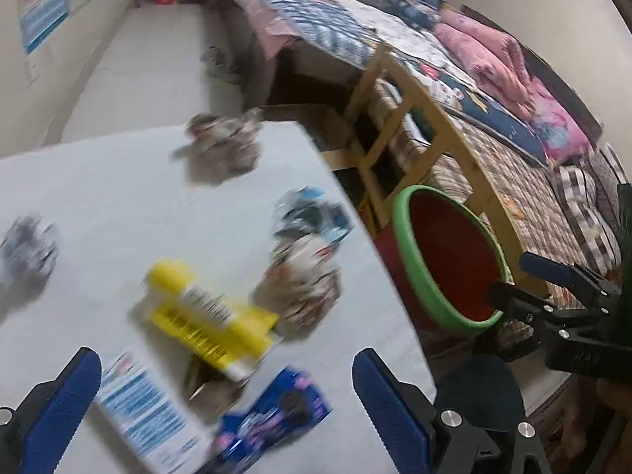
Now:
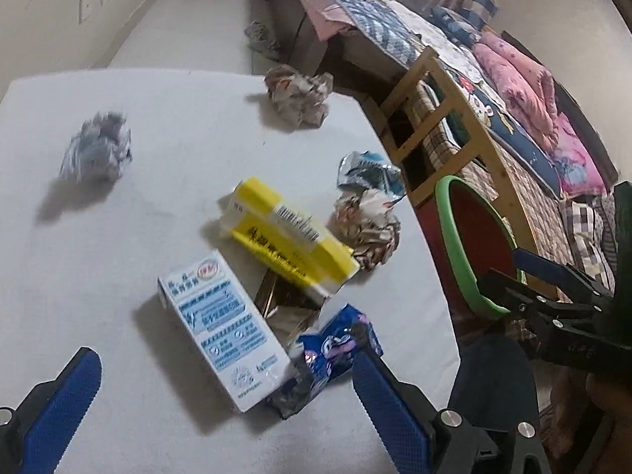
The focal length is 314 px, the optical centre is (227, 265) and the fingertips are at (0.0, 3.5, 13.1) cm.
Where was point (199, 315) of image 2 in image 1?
[122, 406]
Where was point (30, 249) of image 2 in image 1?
out of view
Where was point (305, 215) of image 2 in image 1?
[217, 292]
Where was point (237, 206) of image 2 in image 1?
[154, 289]
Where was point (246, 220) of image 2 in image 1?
[163, 303]
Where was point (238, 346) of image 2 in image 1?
[160, 432]
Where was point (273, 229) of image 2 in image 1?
[187, 311]
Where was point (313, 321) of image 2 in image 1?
[238, 398]
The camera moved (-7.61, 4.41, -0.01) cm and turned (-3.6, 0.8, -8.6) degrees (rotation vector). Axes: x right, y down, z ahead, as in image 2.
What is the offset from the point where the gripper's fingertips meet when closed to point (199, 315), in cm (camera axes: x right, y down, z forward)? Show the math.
In image 1: (122, 406)
Lens distortion: too large to triangulate
Depth ≈ 21.1 cm
Right of the camera = (x − centre x) × depth / focal length = (199 − 227) × 21.1 / 314 = -1.9 cm
Down from the camera = (y − centre y) × depth / focal length = (315 − 265) × 21.1 / 314 = 3.4 cm
Offset = (right, down, depth) − fingertips = (-1.9, 3.4, 21.1) − (0.0, 3.5, 13.1) = (-1.9, -0.1, 8.0) cm
Between the fingers? no
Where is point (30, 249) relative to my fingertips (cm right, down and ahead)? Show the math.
In image 1: out of view, so can't triangulate
Depth ≈ 23.1 cm
Right of the camera ≈ -16.9 cm
Down from the camera ≈ -1.4 cm
Offset = (right, down, depth) − fingertips = (-16.9, -1.4, 23.1) − (0.0, 3.5, 13.1) = (-16.9, -4.9, 10.0) cm
Between the fingers? no
